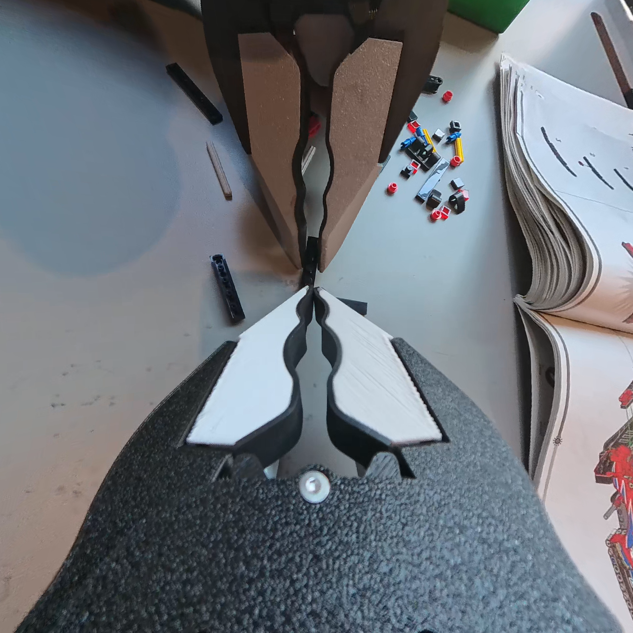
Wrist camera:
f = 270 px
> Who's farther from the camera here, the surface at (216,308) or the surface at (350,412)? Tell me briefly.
Farther: the surface at (216,308)
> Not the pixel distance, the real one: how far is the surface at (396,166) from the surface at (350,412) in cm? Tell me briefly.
~20.1 centimetres
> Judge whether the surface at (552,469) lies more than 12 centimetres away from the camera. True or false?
true
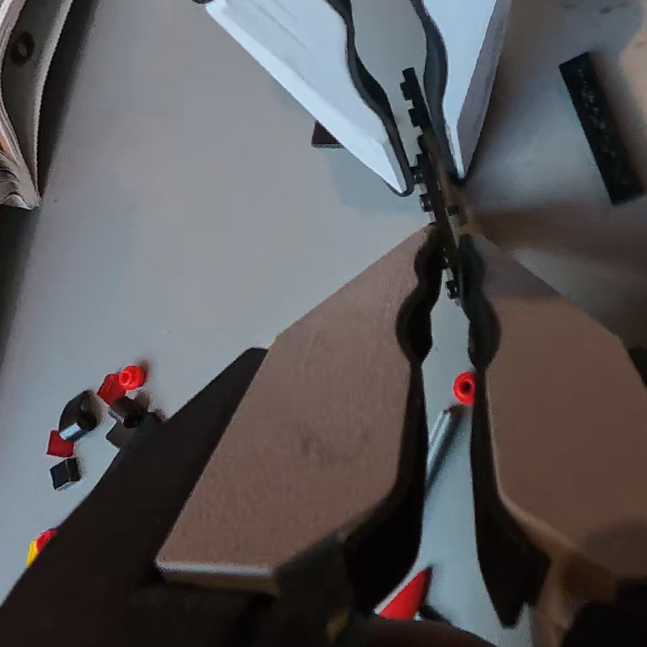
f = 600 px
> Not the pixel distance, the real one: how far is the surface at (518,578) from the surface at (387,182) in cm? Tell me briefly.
~11.0 centimetres
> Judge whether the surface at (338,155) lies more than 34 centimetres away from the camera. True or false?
false
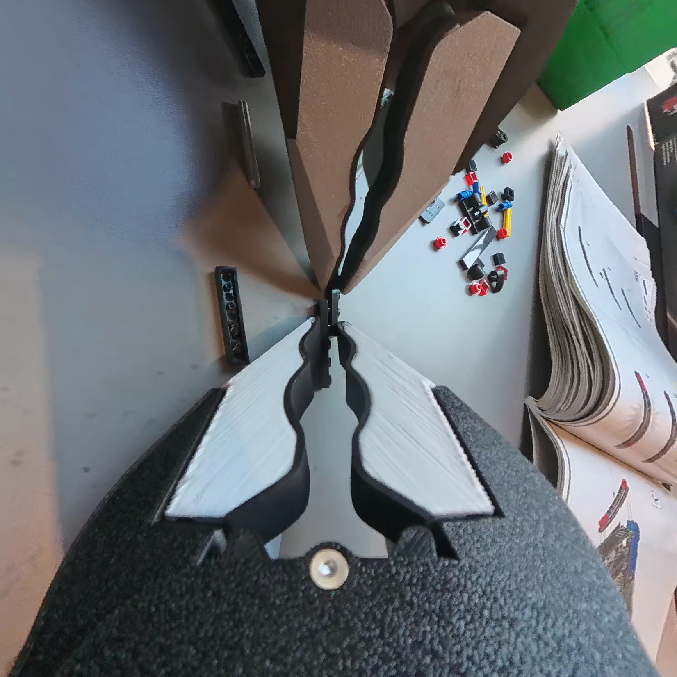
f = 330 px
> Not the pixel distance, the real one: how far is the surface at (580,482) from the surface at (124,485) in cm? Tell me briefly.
~23.9 centimetres
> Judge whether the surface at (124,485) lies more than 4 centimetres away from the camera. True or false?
true
